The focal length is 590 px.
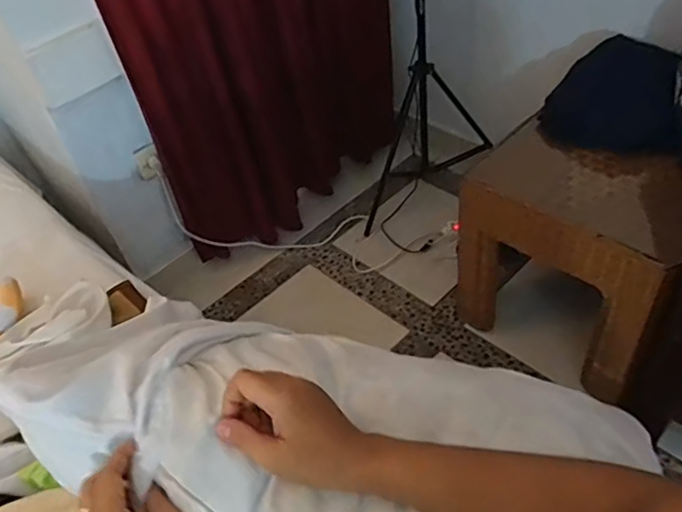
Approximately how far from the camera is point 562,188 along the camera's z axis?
1223 millimetres

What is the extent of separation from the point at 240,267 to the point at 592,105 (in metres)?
1.05

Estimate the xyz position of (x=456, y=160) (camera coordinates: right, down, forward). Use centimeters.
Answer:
(38.5, -31.6, 197.8)

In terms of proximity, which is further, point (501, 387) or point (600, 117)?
point (600, 117)

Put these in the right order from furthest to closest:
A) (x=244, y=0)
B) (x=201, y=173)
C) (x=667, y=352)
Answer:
(x=201, y=173) > (x=244, y=0) > (x=667, y=352)

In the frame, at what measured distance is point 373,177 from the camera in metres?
2.07

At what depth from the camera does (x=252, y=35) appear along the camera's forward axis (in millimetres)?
1548

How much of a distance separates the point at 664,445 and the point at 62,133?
152.8cm

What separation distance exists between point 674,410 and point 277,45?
1292 millimetres

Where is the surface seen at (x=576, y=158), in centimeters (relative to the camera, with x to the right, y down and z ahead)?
(49.9, -20.6, 125.5)

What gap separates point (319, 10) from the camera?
5.514 feet

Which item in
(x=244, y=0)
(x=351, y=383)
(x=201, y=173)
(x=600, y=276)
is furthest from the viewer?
(x=201, y=173)

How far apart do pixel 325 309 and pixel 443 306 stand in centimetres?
32.6

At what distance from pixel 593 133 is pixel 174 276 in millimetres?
1203

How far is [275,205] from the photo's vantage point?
1791 mm

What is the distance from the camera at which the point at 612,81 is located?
1.36 meters

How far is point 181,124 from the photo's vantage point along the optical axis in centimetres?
154.2

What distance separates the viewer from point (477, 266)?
137.1cm

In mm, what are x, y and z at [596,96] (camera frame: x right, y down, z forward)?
(604, -377, 1403)

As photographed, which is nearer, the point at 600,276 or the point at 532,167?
the point at 600,276

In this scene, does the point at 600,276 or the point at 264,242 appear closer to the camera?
the point at 600,276

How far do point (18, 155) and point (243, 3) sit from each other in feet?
2.78

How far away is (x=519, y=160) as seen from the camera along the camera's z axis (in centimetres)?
132.5
